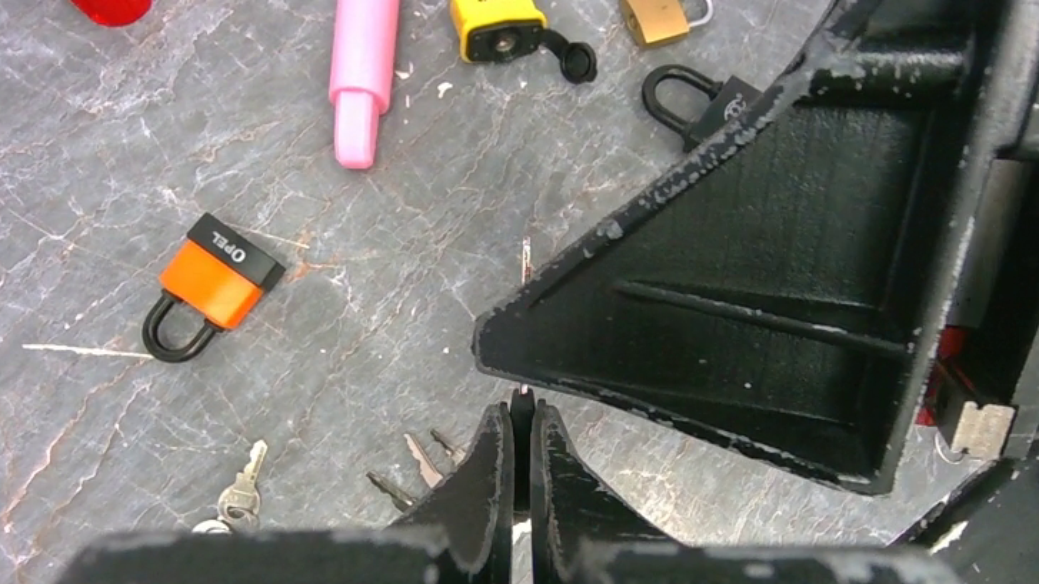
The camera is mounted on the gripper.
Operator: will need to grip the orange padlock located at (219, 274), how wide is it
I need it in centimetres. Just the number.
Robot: 4.3
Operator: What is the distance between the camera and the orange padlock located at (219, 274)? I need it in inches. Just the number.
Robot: 11.8
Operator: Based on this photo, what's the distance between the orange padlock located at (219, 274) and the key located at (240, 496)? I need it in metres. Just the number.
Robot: 0.108
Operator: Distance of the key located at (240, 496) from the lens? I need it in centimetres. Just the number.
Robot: 29.7
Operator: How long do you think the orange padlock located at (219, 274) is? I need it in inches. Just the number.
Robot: 2.9
